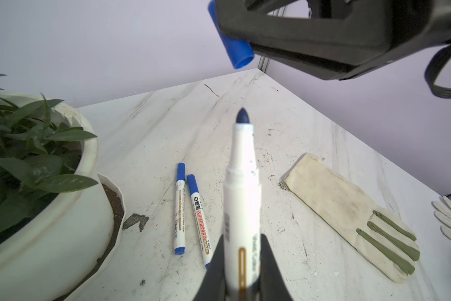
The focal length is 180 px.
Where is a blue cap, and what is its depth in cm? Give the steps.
Location: (192, 183)
Edge pixels: (190, 174), (194, 192)
Size in pixels = sqrt((194 - 190)^2 + (192 - 174)^2) = 18 px
Real size ≈ 3.1 cm
Depth = focal length * real size / size in pixels = 180 * 3.1 / 18 = 31.0 cm
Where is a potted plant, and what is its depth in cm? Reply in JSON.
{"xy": [56, 210], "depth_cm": 11.3}
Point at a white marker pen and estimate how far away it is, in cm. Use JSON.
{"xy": [203, 231], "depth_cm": 24.9}
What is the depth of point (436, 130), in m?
0.470
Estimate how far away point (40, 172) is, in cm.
11.5
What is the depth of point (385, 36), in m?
0.073
